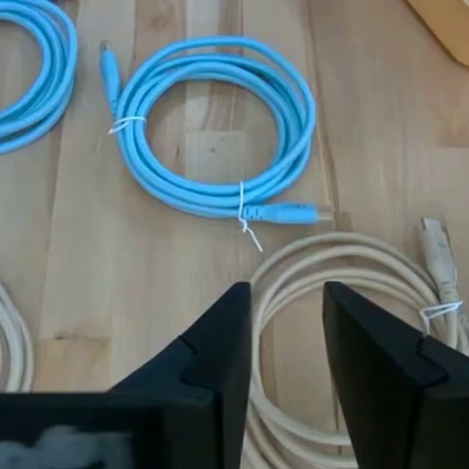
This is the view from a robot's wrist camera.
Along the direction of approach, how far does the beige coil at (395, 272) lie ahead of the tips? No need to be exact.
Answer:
Around 0.15 m
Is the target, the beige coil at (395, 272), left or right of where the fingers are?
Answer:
Right
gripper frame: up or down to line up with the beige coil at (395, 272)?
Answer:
Down
